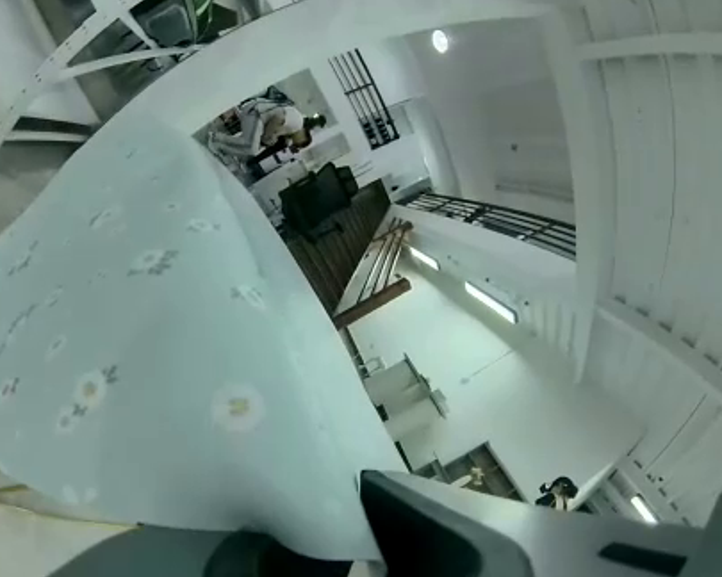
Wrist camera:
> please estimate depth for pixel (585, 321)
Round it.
Around 219 centimetres
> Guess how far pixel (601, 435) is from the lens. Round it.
Around 207 centimetres
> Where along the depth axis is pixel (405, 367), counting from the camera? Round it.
Around 350 centimetres
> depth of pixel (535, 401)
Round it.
Around 274 centimetres
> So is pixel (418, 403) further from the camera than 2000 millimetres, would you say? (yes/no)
Yes
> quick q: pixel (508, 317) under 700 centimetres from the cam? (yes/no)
Yes
